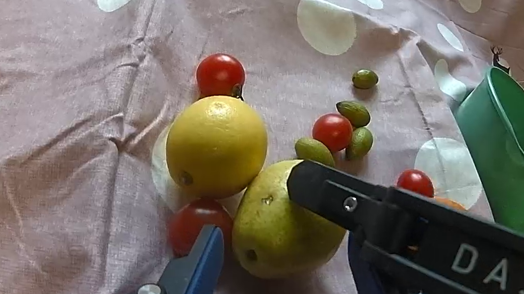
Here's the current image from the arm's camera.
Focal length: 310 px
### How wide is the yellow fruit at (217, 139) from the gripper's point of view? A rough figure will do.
5 cm

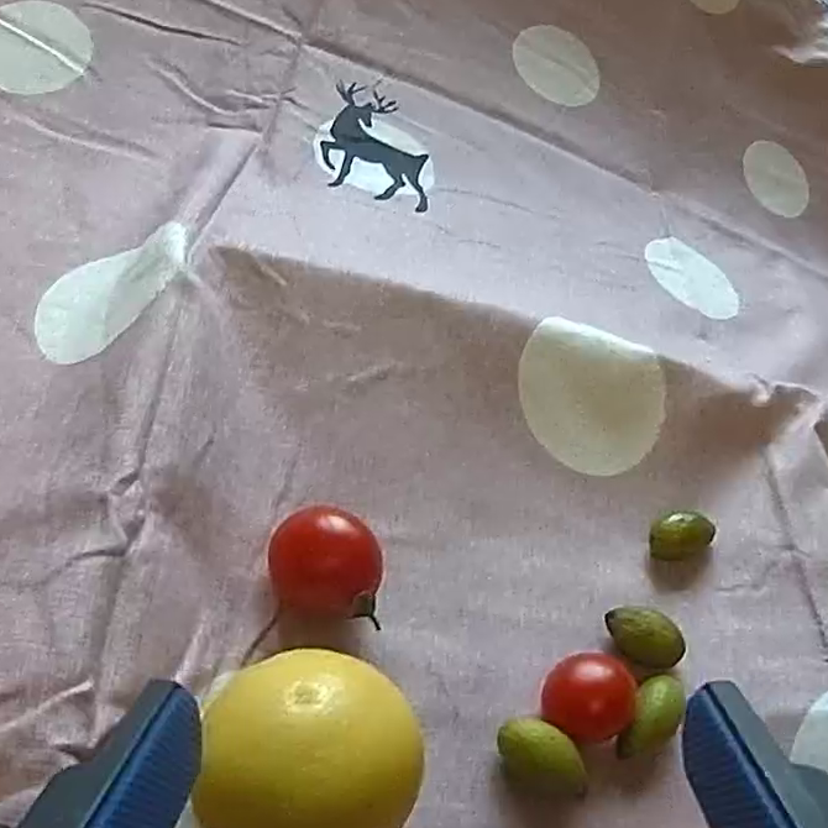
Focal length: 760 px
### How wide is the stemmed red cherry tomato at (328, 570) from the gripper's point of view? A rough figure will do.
3 cm

